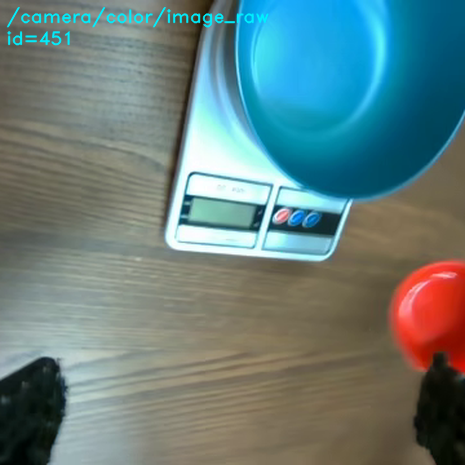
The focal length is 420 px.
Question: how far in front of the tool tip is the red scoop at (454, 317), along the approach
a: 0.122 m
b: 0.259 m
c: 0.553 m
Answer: a

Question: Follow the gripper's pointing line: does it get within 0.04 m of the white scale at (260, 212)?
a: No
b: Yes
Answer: a

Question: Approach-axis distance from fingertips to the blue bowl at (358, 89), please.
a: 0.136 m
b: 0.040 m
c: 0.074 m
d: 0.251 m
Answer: d

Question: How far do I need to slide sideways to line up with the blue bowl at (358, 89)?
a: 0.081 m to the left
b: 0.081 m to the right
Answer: b

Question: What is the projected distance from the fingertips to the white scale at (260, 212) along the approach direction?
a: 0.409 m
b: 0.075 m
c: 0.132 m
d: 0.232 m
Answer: d

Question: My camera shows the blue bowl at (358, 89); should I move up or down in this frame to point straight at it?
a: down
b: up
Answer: b

